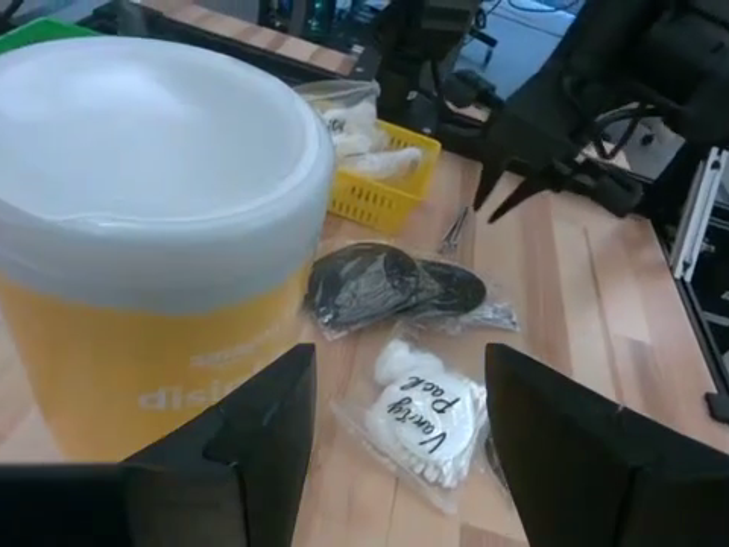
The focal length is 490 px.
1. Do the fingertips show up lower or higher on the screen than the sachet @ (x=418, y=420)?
higher
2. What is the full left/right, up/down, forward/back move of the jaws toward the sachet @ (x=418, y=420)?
2.4 cm to the right, then 13.5 cm down, then 16.5 cm forward
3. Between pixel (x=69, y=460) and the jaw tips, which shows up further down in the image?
pixel (x=69, y=460)
